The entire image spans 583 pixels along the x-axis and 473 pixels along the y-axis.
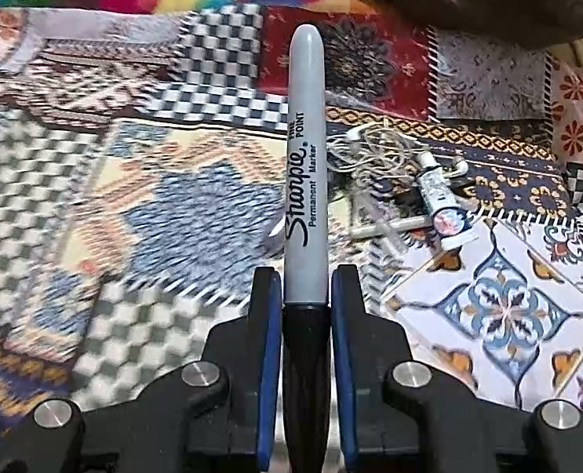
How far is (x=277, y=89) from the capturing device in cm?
54.7

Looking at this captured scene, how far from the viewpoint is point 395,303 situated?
0.34 meters

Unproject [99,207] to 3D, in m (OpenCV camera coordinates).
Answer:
(-0.154, -0.020, 0.366)

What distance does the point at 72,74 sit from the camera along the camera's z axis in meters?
0.55

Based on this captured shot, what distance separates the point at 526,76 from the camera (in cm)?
51.5

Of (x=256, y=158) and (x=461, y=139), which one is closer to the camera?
(x=256, y=158)

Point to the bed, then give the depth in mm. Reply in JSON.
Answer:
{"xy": [10, 205], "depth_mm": 354}

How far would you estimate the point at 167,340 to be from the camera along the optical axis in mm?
303

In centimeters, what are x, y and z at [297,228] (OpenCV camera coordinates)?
(0.2, -0.2, 12.5)

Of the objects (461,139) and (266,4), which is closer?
(461,139)

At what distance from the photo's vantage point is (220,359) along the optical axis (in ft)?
0.30

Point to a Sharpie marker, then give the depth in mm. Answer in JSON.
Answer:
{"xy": [306, 158], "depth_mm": 132}

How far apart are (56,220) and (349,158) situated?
251mm

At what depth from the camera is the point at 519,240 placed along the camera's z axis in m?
0.39

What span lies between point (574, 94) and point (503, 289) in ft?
1.01

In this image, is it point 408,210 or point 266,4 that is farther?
point 266,4

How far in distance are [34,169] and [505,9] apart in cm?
51.2

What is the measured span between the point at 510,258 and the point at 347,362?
0.34 m

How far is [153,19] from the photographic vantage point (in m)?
0.56
